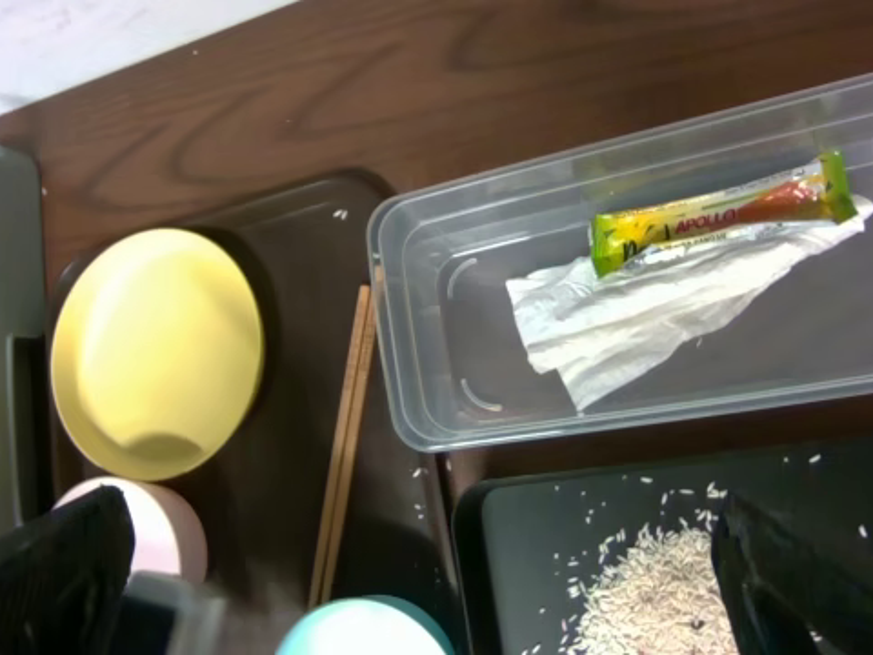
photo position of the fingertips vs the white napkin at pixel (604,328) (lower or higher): lower
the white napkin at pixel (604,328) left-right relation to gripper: right
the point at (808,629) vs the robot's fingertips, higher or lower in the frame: lower
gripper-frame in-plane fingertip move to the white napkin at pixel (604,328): right 11 centimetres / down 7 centimetres
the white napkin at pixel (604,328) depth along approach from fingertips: 24 centimetres
